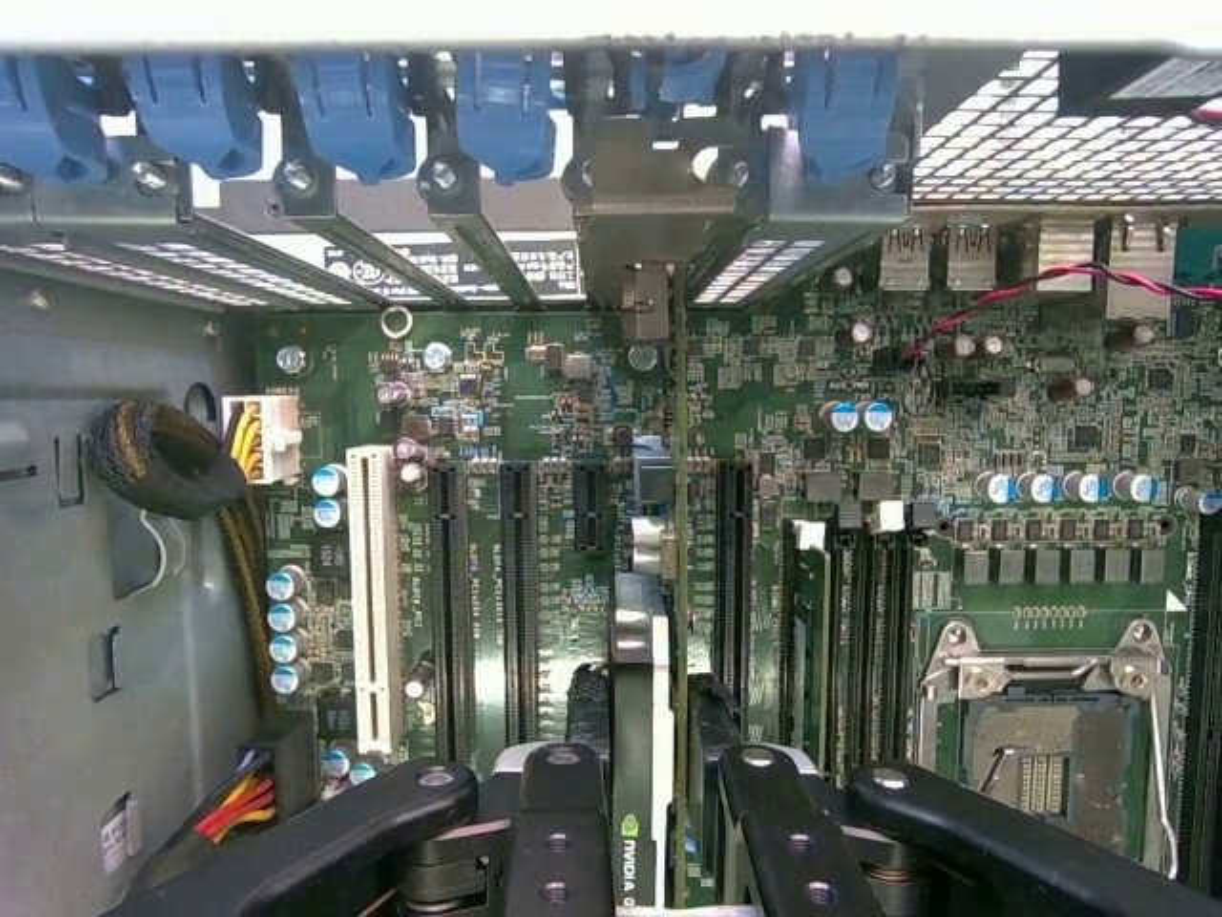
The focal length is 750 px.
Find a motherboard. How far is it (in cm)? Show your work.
Pixel: (930, 562)
Edge pixels: (269, 591), (1200, 561)
Size in the image = √((1200 - 269)² + (591 - 561)²) = 931 px
True size ≈ 27.3 cm
Depth = focal length · true size / size in the image = 750 · 27.3 / 931 = 22.0 cm
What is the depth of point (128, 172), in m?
0.102
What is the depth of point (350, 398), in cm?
21.5
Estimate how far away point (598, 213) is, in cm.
10.4
